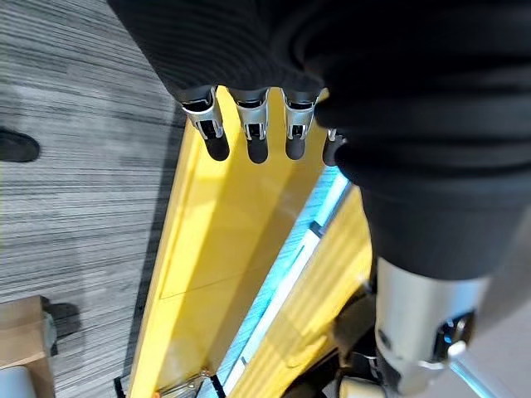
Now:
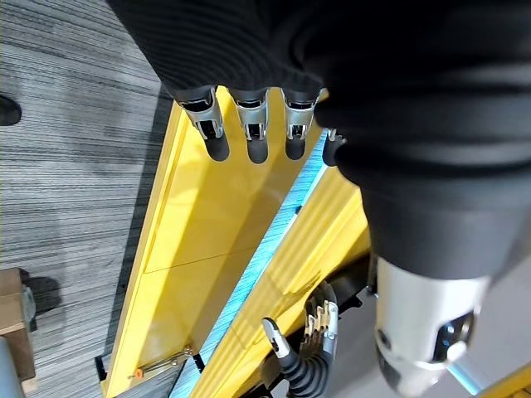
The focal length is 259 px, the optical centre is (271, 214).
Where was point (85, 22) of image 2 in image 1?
[99, 60]
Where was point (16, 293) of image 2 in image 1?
[37, 322]
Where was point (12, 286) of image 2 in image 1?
[34, 314]
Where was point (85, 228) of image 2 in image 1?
[103, 254]
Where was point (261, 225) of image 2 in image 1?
[275, 244]
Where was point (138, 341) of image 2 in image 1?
[155, 364]
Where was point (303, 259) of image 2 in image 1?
[321, 302]
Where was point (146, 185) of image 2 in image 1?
[161, 210]
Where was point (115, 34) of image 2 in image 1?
[128, 70]
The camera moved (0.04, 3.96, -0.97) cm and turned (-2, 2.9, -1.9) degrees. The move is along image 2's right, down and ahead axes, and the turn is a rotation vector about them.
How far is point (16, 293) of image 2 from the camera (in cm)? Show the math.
Same point in image 1: (37, 322)
Lens distortion: small
With the camera's turn undone = (37, 322) rotated by (2, -2.9, 1.9) degrees = (12, 308)
Parallax in y = 308 - 293 = 15 px
Pixels from centre = 308 - 214 = 94 px
Depth = (focal length · move down - pixels from centre · move ahead) / parallax = (259 · 3.96 - 94 · (-0.97)) / 15 = (1025.64 - (-91.18)) / 15 = 1116.82 / 15 = 74.5 cm
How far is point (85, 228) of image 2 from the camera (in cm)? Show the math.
Same point in image 1: (103, 254)
Lens distortion: small
With the camera's turn undone = (103, 254) rotated by (2, -2.9, 1.9) degrees = (83, 240)
Parallax in y = 240 - 228 = 12 px
Pixels from centre = 240 - 214 = 26 px
Depth = (focal length · move down - pixels from centre · move ahead) / parallax = (259 · 3.96 - 26 · (-0.97)) / 12 = (1025.64 - (-25.22)) / 12 = 1050.86 / 12 = 87.6 cm
